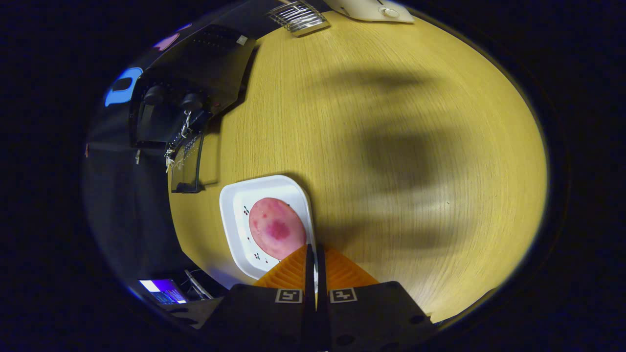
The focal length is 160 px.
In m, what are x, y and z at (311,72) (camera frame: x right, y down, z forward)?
(-0.007, -0.156, 0.153)

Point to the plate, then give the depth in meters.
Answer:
[232, 220], 0.211 meters

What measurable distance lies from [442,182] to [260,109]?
0.23 meters

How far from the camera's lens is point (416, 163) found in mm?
117

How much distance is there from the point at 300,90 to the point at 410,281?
282 mm

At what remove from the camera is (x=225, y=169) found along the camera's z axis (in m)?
0.23

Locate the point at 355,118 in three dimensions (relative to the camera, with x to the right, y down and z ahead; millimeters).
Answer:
(36, -70, 139)

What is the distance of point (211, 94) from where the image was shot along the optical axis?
151mm

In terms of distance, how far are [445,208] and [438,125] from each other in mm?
84

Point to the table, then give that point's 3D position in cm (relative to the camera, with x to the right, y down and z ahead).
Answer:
(391, 88), at (7.3, -10.7, 11.9)

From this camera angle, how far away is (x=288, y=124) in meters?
0.17

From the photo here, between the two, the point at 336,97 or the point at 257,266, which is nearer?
the point at 336,97

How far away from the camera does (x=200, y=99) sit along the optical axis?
0.464 feet

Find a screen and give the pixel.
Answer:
[163, 291]

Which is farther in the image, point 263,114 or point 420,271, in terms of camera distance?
point 263,114

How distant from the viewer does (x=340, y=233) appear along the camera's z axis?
5.94 inches

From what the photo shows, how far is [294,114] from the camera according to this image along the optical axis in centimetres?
16.8

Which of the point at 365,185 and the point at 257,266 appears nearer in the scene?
the point at 365,185

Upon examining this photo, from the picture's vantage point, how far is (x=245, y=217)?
0.676 feet

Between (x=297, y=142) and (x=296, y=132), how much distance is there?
1.3 cm
